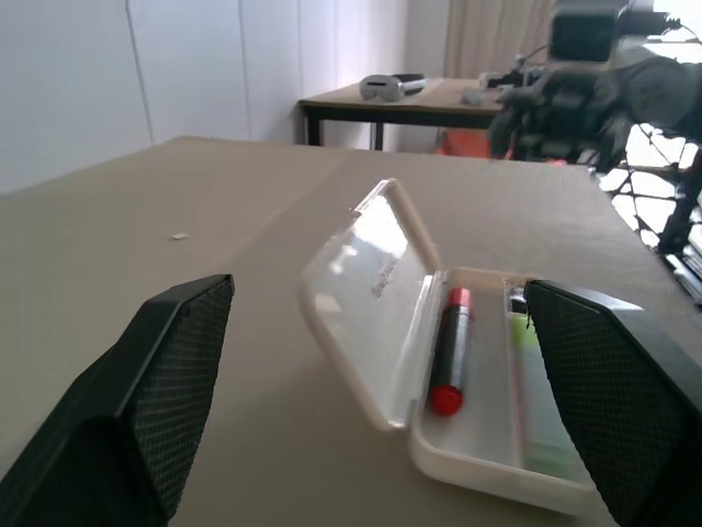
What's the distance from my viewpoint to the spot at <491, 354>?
around 28.0 cm
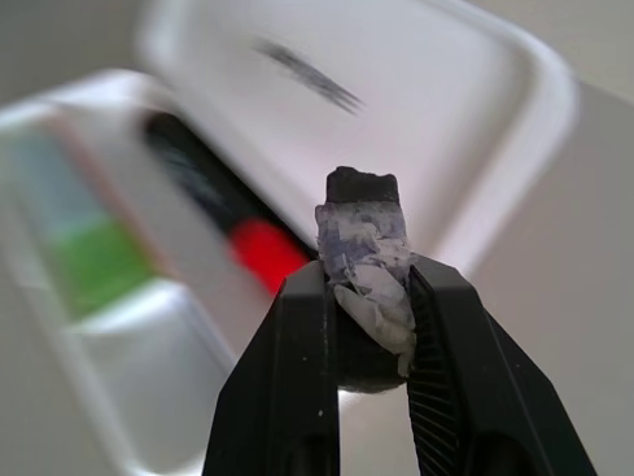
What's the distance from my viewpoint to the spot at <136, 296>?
around 19.5 cm
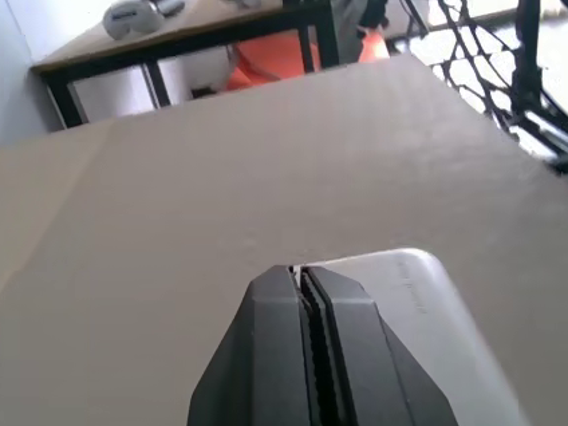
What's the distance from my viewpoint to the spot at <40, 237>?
around 44.9 cm
